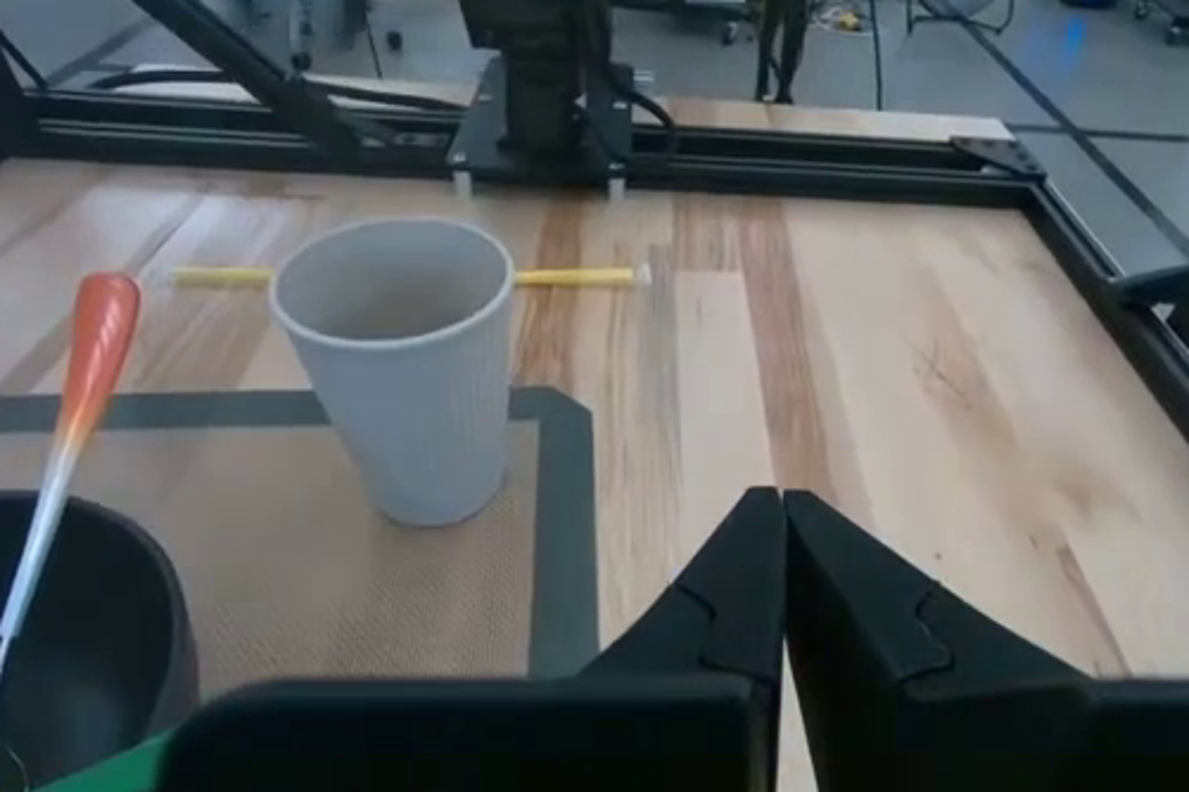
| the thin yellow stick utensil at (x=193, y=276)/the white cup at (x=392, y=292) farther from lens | thin yellow stick utensil |
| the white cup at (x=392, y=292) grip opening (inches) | 2.8 |
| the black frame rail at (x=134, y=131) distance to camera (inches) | 20.5 |
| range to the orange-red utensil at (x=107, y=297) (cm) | 23.0 |
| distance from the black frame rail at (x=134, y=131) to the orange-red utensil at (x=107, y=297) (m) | 0.389 |
